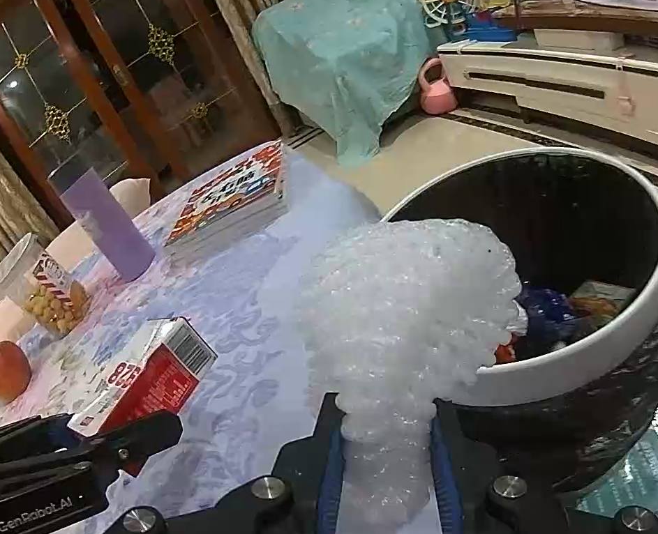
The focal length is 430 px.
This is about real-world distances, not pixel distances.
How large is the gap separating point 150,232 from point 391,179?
1.085 meters

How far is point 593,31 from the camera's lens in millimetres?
929

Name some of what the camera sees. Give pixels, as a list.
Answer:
- foam net (409, 320)
- apple (4, 369)

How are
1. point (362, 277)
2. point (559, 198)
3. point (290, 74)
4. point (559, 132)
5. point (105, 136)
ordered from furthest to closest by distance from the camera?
point (105, 136), point (290, 74), point (559, 132), point (559, 198), point (362, 277)

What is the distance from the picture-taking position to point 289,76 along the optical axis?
2185mm

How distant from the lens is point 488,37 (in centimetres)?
145.9

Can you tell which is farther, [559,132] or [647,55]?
[559,132]

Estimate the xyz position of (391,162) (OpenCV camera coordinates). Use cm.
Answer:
(24.9, -43.1, 172.3)

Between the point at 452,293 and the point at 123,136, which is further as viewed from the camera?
the point at 123,136

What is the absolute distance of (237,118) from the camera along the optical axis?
2.825 meters

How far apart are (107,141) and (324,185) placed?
268.6 cm

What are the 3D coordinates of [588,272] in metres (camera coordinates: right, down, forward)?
(0.204, 0.002, 0.295)

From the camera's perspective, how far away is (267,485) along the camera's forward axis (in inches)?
3.01

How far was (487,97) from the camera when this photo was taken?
1.666 metres

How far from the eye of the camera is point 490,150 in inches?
56.61

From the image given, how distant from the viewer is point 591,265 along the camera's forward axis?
29.0cm

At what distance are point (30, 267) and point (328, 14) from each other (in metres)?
1.938

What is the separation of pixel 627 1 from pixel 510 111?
80.3 centimetres
